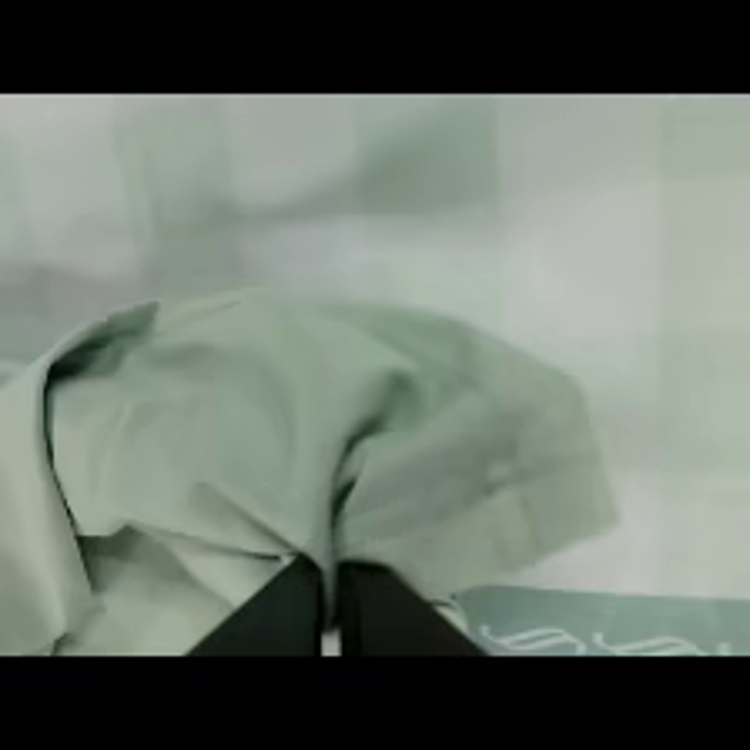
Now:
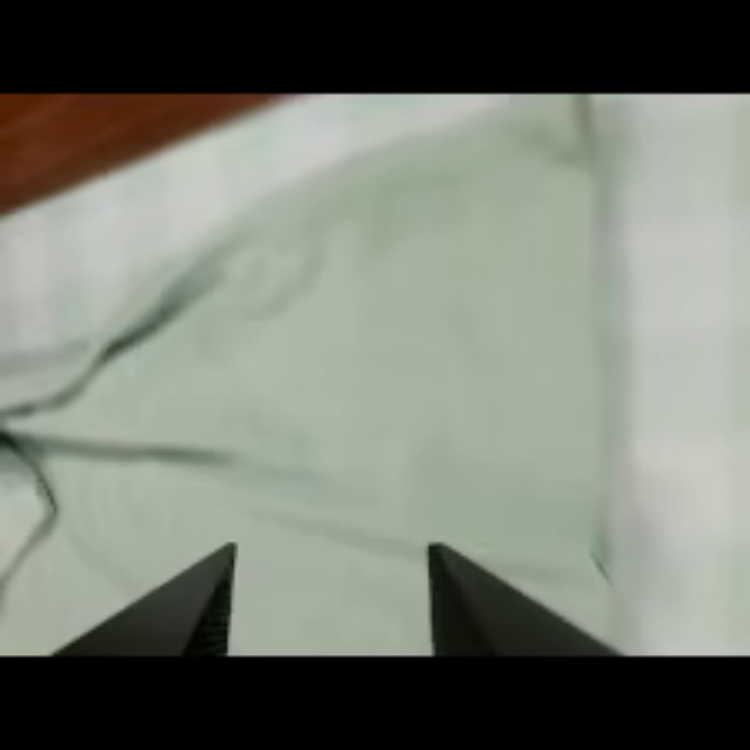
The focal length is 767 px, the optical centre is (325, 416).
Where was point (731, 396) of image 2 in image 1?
out of view
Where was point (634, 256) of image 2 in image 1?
out of view
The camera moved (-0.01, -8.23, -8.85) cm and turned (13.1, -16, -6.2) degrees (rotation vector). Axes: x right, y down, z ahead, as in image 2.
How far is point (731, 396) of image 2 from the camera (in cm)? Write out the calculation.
In image 1: out of view, so can't triangulate
Estimated depth: about 26.9 cm
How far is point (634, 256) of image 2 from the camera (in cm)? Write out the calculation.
In image 1: out of view, so can't triangulate
Estimated depth: about 28.4 cm
